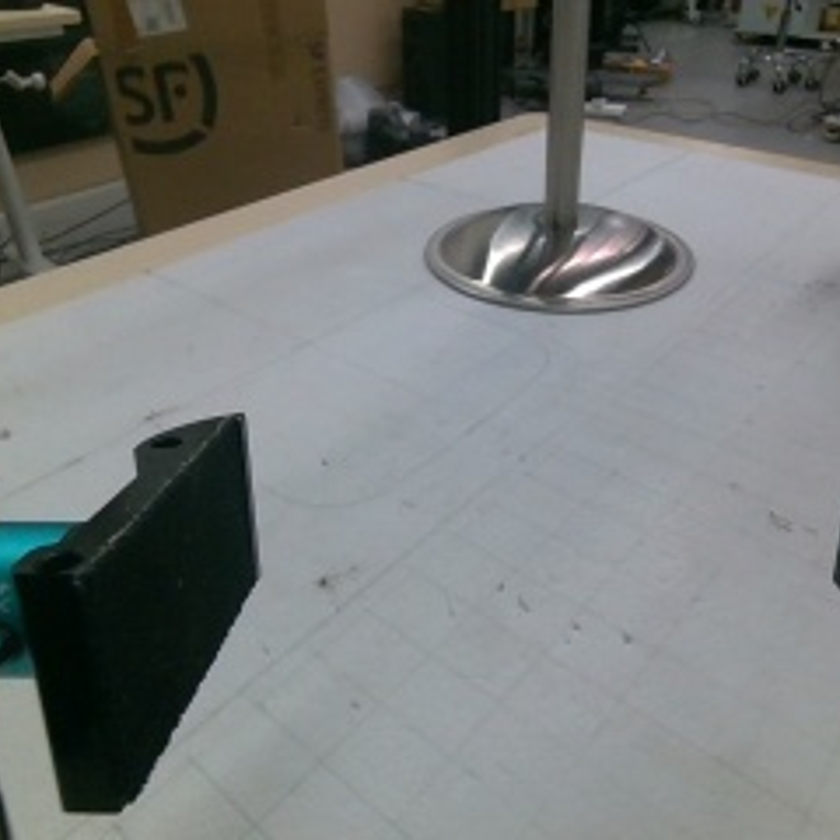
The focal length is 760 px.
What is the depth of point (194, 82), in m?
1.69
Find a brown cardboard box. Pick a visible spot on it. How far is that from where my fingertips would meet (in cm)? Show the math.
Where the fingertips would meet: pixel (542, 462), depth ~ 11.2 cm
Brown cardboard box: pixel (211, 61), depth ~ 168.4 cm
Ahead = object depth - fingertip depth = 168.4 - 11.2 = 157.2 cm
Right of the fingertips ~ -58.6 cm
Down from the fingertips ~ -80.1 cm
Distance = sqrt(ahead**2 + right**2 + down**2) = sqrt(157.2**2 + (-58.6)**2 + (-80.1)**2) = 185.9 cm
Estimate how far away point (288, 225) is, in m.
0.46
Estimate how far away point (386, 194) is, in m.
0.51
